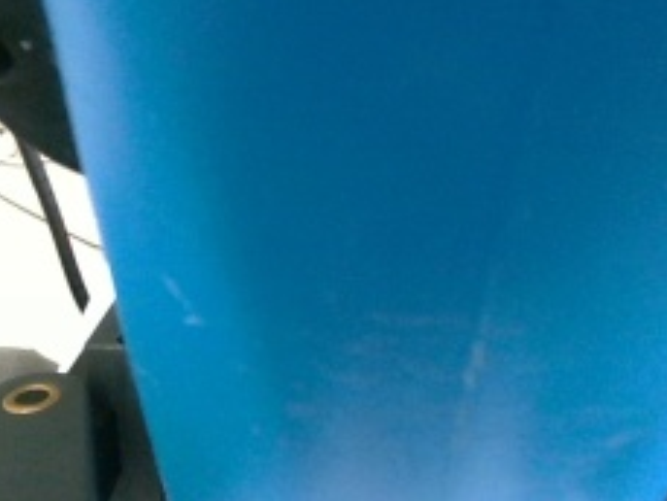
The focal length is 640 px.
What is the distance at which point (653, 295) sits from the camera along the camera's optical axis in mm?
48

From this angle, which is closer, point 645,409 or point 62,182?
point 645,409

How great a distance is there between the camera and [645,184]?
0.042 metres

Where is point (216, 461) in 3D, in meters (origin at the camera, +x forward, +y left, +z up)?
(0.072, 0.013, -0.024)

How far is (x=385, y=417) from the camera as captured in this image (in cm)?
6.4

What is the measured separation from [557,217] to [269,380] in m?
0.032

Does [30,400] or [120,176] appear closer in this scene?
[120,176]

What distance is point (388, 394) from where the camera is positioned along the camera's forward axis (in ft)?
0.191

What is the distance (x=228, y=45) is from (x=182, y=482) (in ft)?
0.201

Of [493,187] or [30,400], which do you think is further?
[30,400]

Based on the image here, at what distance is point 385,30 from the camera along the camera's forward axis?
0.035 m

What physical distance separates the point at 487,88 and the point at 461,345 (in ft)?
0.069

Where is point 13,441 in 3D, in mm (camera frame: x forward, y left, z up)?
(77, 40, -24)

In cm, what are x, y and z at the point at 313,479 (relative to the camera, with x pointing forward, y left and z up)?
(6.7, 0.2, -2.4)

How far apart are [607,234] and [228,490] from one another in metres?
0.053

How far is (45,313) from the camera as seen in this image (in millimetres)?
1317

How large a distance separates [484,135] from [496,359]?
0.020m

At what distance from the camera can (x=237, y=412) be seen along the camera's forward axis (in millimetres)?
66

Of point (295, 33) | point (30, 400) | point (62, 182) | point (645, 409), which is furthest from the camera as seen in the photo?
point (62, 182)

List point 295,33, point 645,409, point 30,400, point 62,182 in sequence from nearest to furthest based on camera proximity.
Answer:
point 295,33
point 645,409
point 30,400
point 62,182

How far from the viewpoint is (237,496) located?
7.5 cm

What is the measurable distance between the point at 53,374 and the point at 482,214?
0.242 ft

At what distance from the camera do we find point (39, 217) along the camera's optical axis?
5.105 feet
